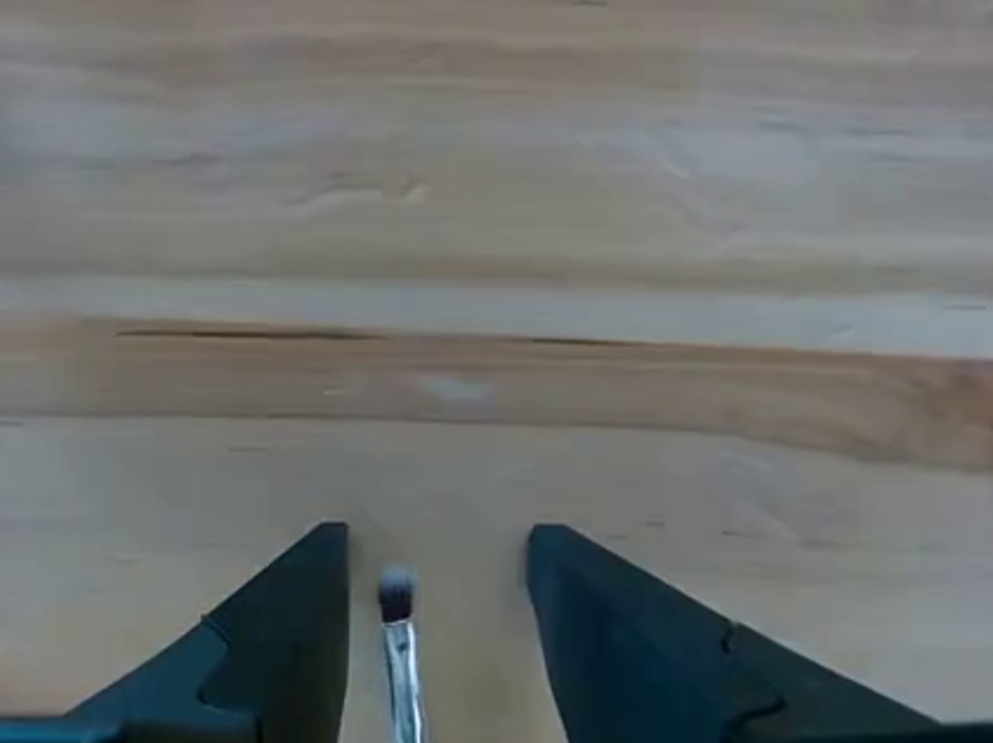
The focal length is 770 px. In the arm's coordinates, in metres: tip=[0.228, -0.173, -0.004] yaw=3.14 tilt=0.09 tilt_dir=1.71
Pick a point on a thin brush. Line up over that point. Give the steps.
Thin brush: at (402, 685)
Going straight down, the gripper lands at: (457, 559)
Error right in the image ≈ -0.008 m
Error up in the image ≈ -0.021 m
Image right, in the arm's axes = (cos(yaw), sin(yaw)) = (cos(3.14), sin(3.14)) = (-1.000, 0.002)
Image up, in the arm's axes = (-sin(yaw), cos(yaw)) = (-0.002, -1.000)
Move = error right · image right + error up · image up = -0.008 · (-1.000, 0.002) + (-0.021) · (-0.002, -1.000) = (0.008, 0.021) m
Goal = tip + move = (0.228, -0.173) + (0.008, 0.021) = (0.236, -0.152) m
Distance to move = √(0.008² + 0.021²) = 0.022 m
Lined up to begin with (within 0.02 m)? 0.022 ≥ 0.02, so no
